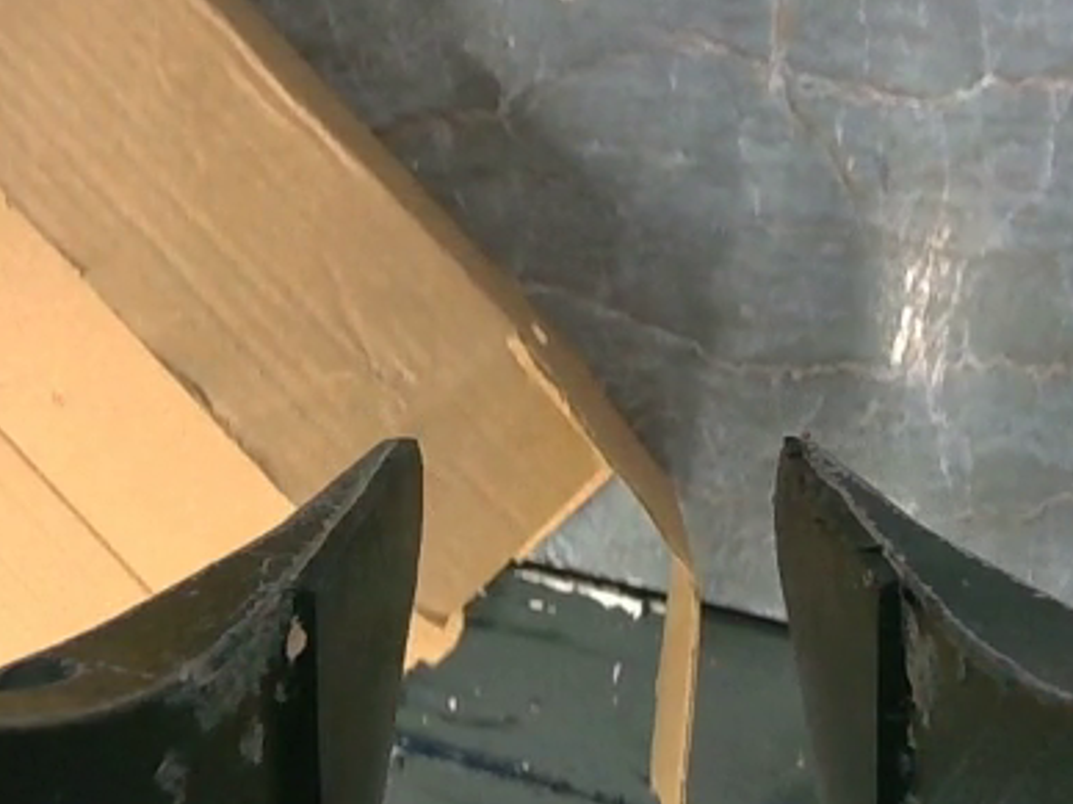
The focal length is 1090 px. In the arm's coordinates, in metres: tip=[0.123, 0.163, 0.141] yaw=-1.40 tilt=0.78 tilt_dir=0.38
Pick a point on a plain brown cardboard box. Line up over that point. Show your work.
Plain brown cardboard box: pixel (59, 45)
Where the gripper would land: (703, 345)
Error right in the picture ≈ -0.103 m
Error up in the picture ≈ 0.066 m
Picture right, in the arm's axes = (cos(yaw), sin(yaw)) = (cos(-1.40), sin(-1.40)) = (0.170, -0.985)
Picture up, in the arm's axes = (-sin(yaw), cos(yaw)) = (0.985, 0.170)
Move = error right * picture right + error up * picture up = -0.103 * (0.170, -0.985) + 0.066 * (0.985, 0.170) = (0.048, 0.113) m
New position = tip + move = (0.123, 0.163) + (0.048, 0.113) = (0.171, 0.276) m
Length of the move = sqrt(0.048^2 + 0.113^2) = 0.123 m
Already lined up (within 0.02 m)? 0.123 >= 0.02, so no
